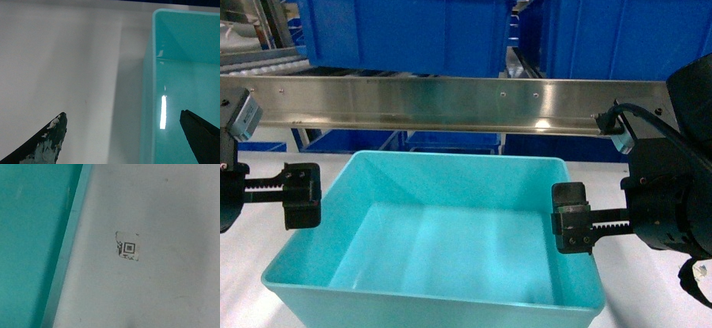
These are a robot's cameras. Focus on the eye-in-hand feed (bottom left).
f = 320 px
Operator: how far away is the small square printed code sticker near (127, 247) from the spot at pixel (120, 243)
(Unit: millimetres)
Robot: 6 mm
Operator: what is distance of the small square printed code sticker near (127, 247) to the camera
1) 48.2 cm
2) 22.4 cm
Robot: 2
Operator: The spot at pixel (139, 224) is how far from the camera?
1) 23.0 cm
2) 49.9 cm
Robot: 1
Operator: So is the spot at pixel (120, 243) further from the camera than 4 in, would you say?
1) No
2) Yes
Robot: 2
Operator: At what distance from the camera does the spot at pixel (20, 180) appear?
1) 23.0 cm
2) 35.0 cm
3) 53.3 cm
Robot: 1
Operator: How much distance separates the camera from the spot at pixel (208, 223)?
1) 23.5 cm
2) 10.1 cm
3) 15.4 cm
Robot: 1
